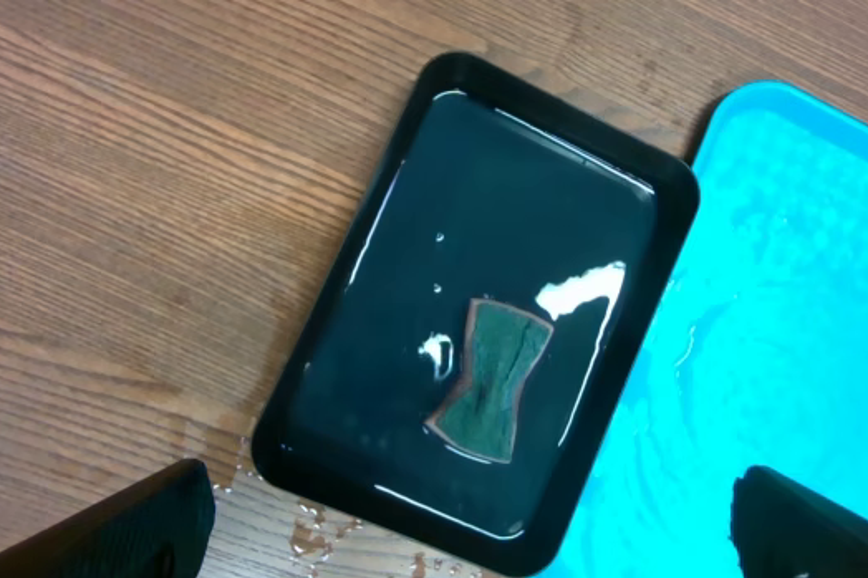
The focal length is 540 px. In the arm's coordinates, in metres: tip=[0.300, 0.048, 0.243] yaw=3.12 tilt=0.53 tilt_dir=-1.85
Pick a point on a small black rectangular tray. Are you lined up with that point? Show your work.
Small black rectangular tray: at (436, 414)
Going straight down, the gripper lands at: (413, 371)
Gap right in the picture ~ 0.014 m
Gap up in the picture ~ -0.025 m
Picture right, in the arm's axes = (cos(yaw), sin(yaw)) = (cos(3.12), sin(3.12)) = (-1.000, 0.022)
Picture up, in the arm's axes = (-sin(yaw), cos(yaw)) = (-0.022, -1.000)
Move = gap right * picture right + gap up * picture up = 0.014 * (-1.000, 0.022) + (-0.025) * (-0.022, -1.000) = (-0.013, 0.025) m
New position = tip + move = (0.300, 0.048) + (-0.013, 0.025) = (0.287, 0.073) m
Distance to move = sqrt((-0.013)**2 + 0.025**2) = 0.028 m
Lined up (within 0.02 m)? 0.028 >= 0.02, so no
